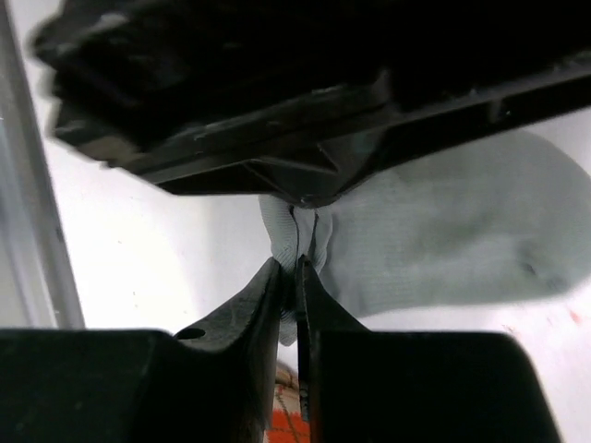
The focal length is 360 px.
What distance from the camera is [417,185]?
14.9 centimetres

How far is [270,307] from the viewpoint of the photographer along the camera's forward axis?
4.46 inches

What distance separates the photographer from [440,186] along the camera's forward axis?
148 millimetres

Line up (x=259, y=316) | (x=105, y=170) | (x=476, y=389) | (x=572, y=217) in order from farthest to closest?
1. (x=105, y=170)
2. (x=572, y=217)
3. (x=259, y=316)
4. (x=476, y=389)

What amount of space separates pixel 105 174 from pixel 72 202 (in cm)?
2.5

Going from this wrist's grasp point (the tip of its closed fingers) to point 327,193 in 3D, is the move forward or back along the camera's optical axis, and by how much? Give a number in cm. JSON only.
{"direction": "back", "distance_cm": 3.1}

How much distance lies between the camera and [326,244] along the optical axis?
0.154 metres

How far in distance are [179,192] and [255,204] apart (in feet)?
0.286

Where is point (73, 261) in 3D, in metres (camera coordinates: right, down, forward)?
(-0.121, 0.022, 0.190)

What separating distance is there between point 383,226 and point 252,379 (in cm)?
8.9

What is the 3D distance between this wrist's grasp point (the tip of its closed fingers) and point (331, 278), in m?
0.022

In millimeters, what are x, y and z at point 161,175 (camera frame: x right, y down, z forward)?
(-24, -8, 62)

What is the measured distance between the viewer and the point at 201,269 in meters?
0.180

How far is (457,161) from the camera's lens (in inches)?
5.69

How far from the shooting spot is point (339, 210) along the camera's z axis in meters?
0.153

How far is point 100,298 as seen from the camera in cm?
19.5

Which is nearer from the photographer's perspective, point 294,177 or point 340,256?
point 294,177

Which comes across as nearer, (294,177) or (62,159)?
(294,177)

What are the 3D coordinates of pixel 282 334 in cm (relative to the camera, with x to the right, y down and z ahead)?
(-0.8, 4.6, 14.7)

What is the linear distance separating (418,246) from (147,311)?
14.4cm

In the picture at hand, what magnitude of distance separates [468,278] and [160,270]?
0.481 feet

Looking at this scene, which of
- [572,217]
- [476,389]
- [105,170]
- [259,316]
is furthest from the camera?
[105,170]

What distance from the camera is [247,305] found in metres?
0.094

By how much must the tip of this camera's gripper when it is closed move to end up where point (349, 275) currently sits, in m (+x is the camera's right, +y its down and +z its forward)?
(0.026, 0.006, 0.009)

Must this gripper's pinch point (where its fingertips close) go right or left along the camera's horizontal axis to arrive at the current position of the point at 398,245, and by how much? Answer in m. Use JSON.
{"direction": "right", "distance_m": 0.046}

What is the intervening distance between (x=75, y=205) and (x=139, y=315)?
66 mm

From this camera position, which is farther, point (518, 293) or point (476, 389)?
point (518, 293)
